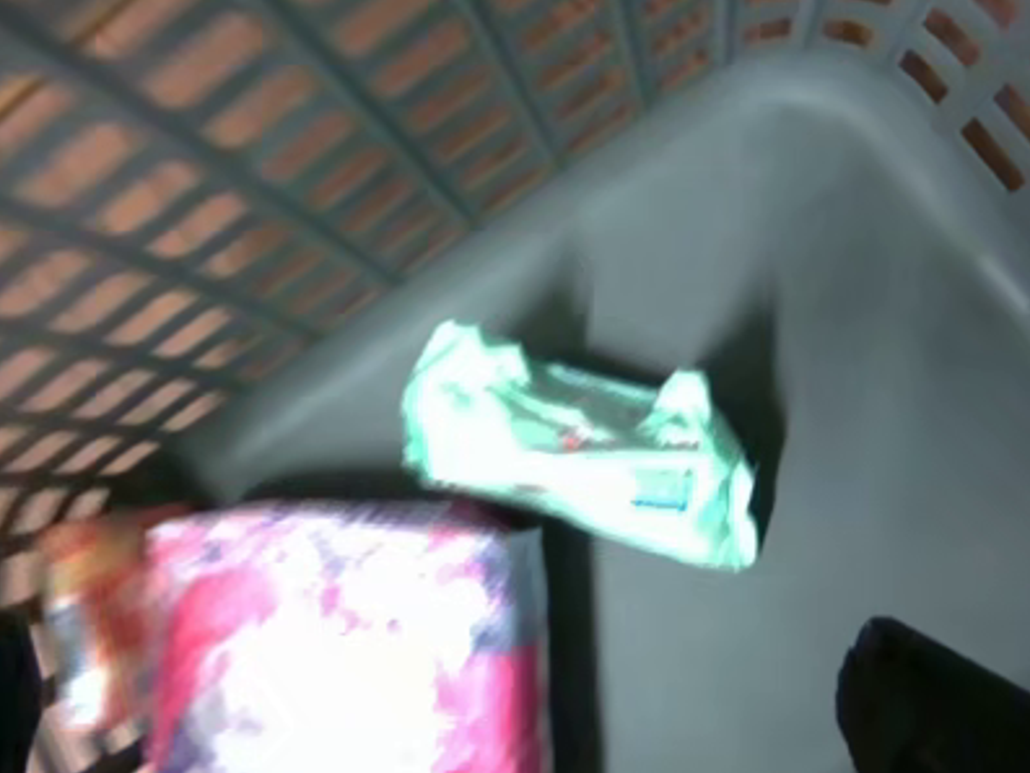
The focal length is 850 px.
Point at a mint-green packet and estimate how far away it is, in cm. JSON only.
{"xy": [574, 444], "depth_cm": 26.2}
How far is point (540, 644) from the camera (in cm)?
27.5
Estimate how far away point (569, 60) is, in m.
0.242
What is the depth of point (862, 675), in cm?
9.2
